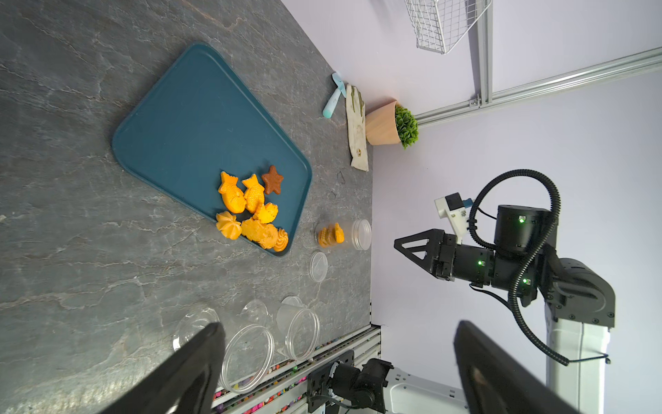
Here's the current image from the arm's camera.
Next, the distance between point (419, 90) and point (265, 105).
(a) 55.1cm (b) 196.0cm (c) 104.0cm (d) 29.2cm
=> a
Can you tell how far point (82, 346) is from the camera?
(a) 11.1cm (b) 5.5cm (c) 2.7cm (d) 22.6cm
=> d
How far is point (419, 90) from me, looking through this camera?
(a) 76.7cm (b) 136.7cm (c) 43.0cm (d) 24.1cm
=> a
